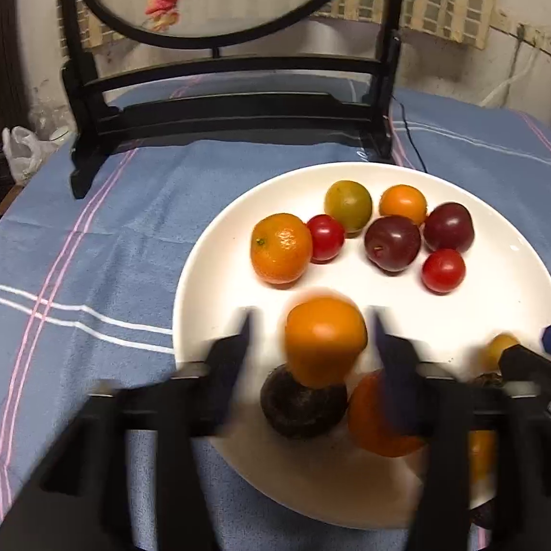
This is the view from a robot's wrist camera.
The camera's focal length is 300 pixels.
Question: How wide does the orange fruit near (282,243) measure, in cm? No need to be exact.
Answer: 4 centimetres

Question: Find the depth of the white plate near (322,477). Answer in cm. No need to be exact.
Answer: 11 centimetres

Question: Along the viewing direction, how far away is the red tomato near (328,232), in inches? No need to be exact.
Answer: 8 inches

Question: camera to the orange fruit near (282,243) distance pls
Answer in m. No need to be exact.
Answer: 0.17 metres

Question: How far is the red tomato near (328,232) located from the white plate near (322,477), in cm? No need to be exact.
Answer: 15 centimetres

